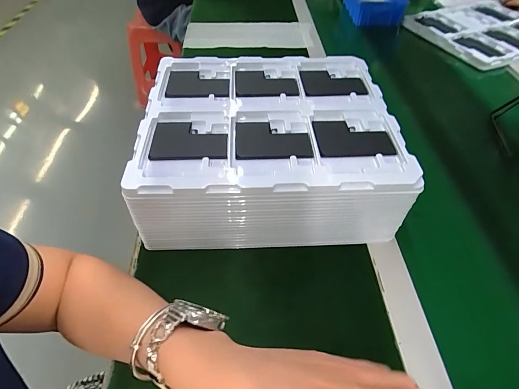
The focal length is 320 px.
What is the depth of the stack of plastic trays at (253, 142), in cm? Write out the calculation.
Edge pixels: (120, 181), (423, 174)
Actual size ≈ 43.3 cm
Apparent size = sqrt((423 - 120)^2 + (181 - 174)^2) = 303 px
Depth = focal length * actual size / apparent size = 320 * 43.3 / 303 = 45.7 cm
